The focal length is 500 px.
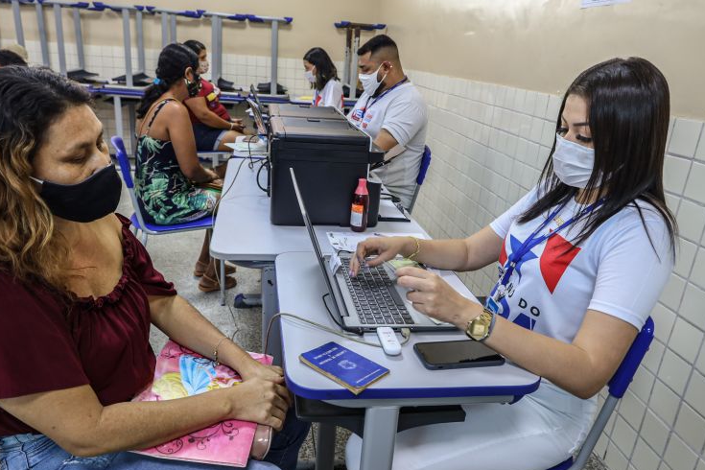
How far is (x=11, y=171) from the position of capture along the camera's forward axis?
2.77 feet

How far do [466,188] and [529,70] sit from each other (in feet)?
2.88

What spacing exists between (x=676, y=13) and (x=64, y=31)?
566cm

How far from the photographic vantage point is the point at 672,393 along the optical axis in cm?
159

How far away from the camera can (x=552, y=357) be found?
98 cm

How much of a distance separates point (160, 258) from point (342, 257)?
226 centimetres

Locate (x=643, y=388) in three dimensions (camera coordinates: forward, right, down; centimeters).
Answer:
(171, 98, 52)

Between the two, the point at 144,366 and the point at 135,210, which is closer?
the point at 144,366

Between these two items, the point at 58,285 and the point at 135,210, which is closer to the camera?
the point at 58,285

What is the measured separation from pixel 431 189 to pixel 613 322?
292 cm

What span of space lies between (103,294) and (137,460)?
340 mm

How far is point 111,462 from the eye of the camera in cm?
95

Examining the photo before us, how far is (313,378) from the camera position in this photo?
36.4 inches

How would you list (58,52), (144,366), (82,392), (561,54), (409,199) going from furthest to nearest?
(58,52), (409,199), (561,54), (144,366), (82,392)

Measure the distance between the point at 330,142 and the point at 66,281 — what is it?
37.3 inches

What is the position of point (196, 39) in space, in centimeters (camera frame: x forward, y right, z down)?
(555, -173, -216)

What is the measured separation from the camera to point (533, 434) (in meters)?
1.14

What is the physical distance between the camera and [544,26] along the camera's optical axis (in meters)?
2.37

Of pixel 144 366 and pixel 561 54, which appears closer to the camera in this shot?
pixel 144 366

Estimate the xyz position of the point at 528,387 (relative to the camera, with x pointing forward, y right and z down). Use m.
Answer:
(0.97, 0.34, 0.29)

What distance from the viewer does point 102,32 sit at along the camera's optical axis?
17.6 feet

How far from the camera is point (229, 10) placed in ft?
18.1

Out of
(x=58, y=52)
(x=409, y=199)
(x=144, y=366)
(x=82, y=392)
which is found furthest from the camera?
(x=58, y=52)
